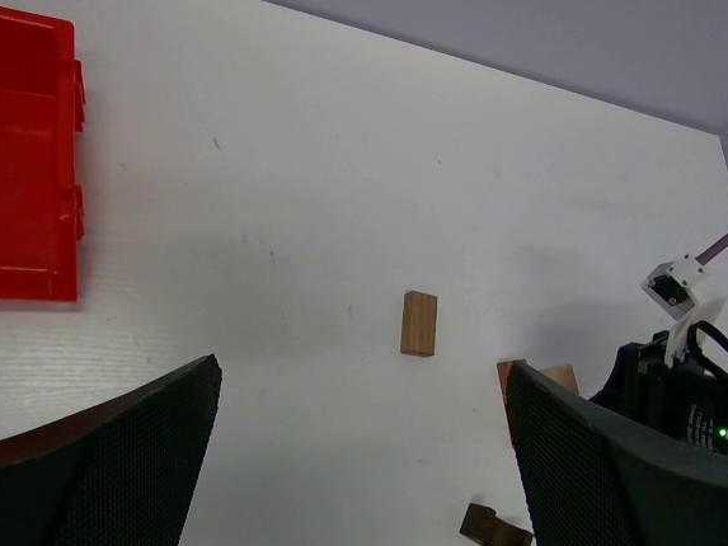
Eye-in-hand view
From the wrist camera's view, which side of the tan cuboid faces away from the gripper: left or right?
Right
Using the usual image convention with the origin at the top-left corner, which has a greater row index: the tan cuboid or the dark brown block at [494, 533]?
The dark brown block
